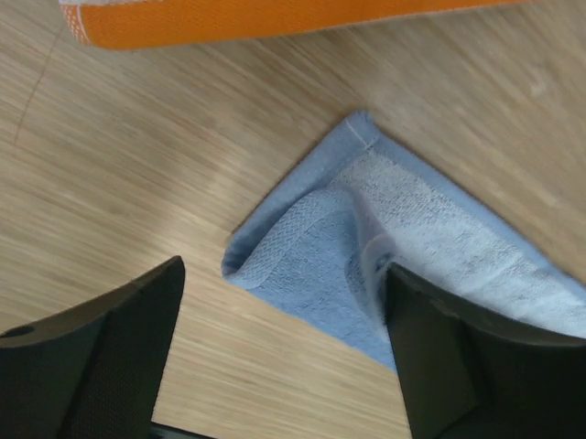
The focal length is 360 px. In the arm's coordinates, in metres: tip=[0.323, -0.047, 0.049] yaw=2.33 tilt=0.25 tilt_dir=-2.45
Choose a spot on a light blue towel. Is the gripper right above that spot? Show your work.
Light blue towel: pixel (302, 233)
Where the gripper would land: (285, 237)
Error right in the image ≈ 0.008 m
Error up in the image ≈ 0.001 m
Image right, in the arm's axes = (cos(yaw), sin(yaw)) = (cos(2.33), sin(2.33)) = (-0.688, 0.725)
Image up, in the arm's axes = (-sin(yaw), cos(yaw)) = (-0.725, -0.688)
Move = error right × image right + error up × image up = 0.008 × (-0.688, 0.725) + 0.001 × (-0.725, -0.688) = (-0.006, 0.005) m
New position = tip + move = (0.323, -0.047) + (-0.006, 0.005) = (0.317, -0.042) m
Length of the move = √((-0.006)² + 0.005²) = 0.008 m
Lined up (within 0.02 m)? 0.008 < 0.02, so yes
